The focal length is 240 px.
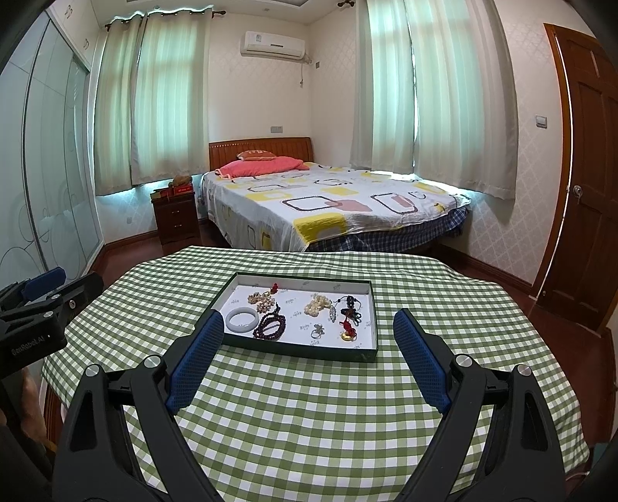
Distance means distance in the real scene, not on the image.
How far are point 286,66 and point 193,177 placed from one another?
6.264 ft

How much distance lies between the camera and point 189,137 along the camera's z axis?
215.6 cm

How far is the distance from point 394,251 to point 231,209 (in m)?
0.999

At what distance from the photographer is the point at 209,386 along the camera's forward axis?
0.310m

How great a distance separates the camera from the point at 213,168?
7.955 ft

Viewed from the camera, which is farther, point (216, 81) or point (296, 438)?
point (216, 81)

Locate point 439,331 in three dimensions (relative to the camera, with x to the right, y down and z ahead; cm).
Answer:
(26.4, 16.7, 40.9)

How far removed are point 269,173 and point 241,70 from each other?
4.946ft

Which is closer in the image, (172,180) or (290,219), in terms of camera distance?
(290,219)

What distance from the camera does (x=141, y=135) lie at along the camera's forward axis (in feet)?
5.934

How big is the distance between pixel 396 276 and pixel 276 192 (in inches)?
35.61

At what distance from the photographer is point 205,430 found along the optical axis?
236 millimetres

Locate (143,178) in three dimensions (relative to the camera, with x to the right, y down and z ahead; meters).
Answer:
(-1.732, -0.737, 1.972)

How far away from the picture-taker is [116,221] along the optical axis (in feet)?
6.586

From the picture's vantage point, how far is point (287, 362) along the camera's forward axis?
36.9 cm

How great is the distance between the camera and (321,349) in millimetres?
358

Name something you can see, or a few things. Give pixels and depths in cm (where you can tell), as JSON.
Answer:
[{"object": "desk", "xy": [309, 425], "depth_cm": 26.0}, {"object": "bed", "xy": [340, 205], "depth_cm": 103.9}, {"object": "pale jade bangle", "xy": [242, 319]}, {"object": "small silver ring", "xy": [318, 330]}, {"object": "shallow dark-rimmed tray", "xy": [297, 353], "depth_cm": 37.3}]
